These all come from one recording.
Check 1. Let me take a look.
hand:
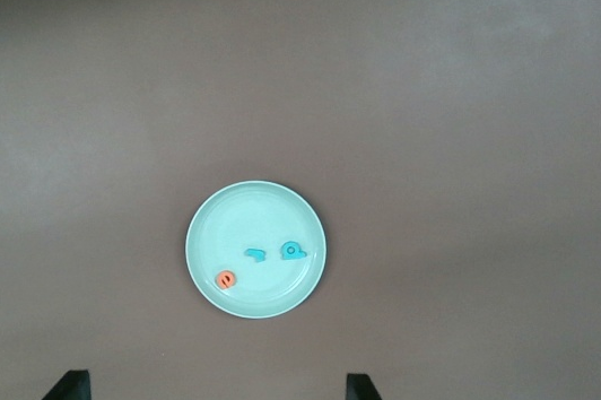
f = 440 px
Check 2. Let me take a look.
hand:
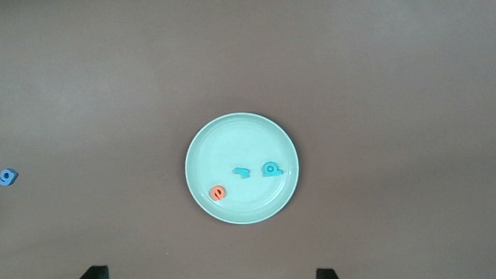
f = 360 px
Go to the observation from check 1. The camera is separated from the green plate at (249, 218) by 24.9 inches.
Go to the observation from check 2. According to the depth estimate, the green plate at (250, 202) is 25.6 inches from the camera.
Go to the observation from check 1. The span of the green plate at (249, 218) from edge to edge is 7.9 inches.
